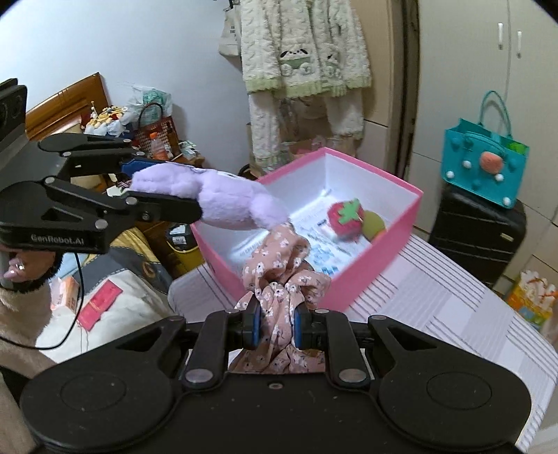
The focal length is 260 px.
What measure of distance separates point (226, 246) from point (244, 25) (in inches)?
30.87

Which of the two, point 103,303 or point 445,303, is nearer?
point 445,303

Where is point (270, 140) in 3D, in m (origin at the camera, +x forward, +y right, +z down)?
(0.998, -0.016, -0.413)

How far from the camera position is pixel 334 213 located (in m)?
0.41

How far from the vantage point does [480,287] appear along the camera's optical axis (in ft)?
1.06

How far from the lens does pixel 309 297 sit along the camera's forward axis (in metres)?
0.14

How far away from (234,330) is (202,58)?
150.3 centimetres

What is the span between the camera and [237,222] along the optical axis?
0.583 ft

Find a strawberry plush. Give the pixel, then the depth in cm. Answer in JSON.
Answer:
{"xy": [345, 218], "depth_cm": 38.6}

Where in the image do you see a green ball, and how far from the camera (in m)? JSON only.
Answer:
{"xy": [373, 224], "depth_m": 0.398}

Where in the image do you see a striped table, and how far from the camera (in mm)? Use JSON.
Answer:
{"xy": [436, 307], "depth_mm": 319}

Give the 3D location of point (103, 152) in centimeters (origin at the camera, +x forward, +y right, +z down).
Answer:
(16.3, -13.5, -7.1)

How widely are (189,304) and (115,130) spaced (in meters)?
0.94

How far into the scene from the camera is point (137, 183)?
153 mm

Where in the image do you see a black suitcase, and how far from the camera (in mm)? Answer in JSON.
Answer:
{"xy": [478, 234], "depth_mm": 691}

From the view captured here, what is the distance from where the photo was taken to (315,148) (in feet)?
3.89

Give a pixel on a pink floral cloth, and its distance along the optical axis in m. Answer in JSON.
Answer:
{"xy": [283, 283], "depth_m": 0.135}

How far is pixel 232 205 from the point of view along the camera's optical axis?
16.8 cm

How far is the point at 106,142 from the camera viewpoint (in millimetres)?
171

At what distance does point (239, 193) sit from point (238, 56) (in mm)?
1473

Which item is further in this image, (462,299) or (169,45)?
(169,45)

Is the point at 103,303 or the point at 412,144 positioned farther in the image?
the point at 412,144
